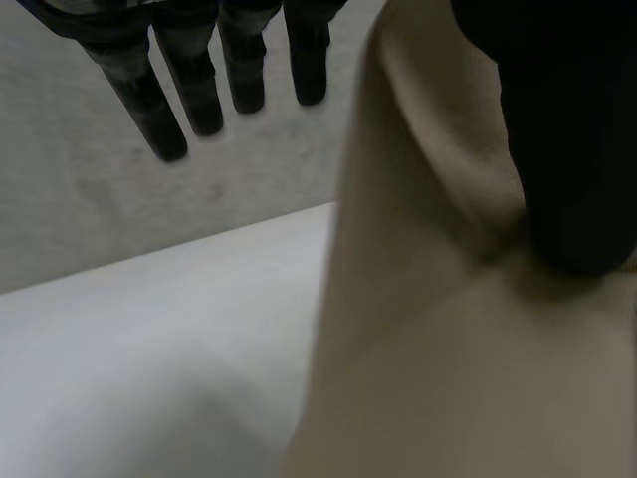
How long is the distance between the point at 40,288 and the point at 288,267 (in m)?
0.321

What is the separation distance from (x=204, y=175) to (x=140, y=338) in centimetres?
37.3

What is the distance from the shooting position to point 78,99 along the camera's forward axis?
515 millimetres

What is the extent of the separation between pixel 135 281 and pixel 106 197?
0.161 meters

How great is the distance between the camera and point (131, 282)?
47.2 centimetres

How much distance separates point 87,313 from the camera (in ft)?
1.281

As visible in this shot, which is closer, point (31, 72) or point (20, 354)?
point (20, 354)

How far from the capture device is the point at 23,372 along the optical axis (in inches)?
11.38

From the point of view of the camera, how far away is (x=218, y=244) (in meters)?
0.603

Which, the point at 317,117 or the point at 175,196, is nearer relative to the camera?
the point at 175,196

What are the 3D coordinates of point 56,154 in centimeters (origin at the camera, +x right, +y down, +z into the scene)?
(-34.4, -11.5, 50.7)

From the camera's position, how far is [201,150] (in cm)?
63.7

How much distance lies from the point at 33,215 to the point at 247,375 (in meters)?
0.410

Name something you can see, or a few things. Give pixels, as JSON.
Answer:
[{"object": "cloth", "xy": [428, 330]}]

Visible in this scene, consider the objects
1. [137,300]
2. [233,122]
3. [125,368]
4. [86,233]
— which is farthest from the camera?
[233,122]

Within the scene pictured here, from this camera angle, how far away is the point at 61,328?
362mm

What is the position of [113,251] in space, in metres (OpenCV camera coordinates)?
(-0.301, 0.013, 0.569)

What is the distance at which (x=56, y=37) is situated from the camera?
492 millimetres
